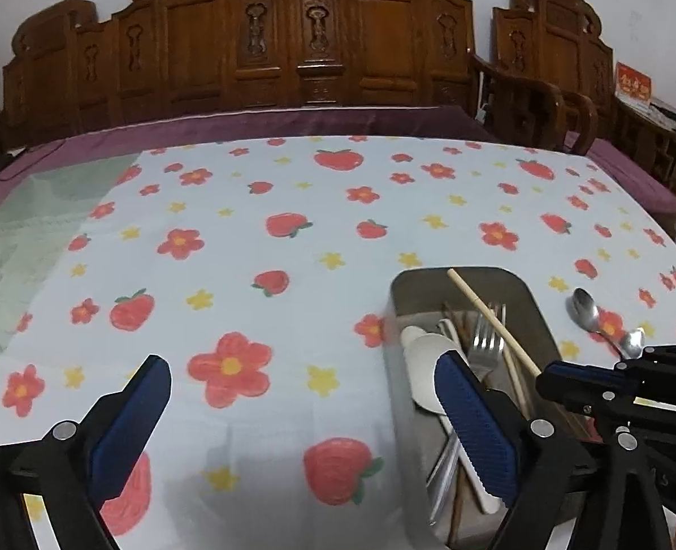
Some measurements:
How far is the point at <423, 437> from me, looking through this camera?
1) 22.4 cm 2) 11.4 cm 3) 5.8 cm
1
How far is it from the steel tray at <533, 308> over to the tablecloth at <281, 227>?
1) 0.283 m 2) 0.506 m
1
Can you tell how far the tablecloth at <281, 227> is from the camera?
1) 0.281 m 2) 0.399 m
2
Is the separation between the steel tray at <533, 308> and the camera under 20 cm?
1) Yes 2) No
2
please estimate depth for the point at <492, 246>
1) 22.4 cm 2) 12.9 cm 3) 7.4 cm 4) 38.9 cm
4
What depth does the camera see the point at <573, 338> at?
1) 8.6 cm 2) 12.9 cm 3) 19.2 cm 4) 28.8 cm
4
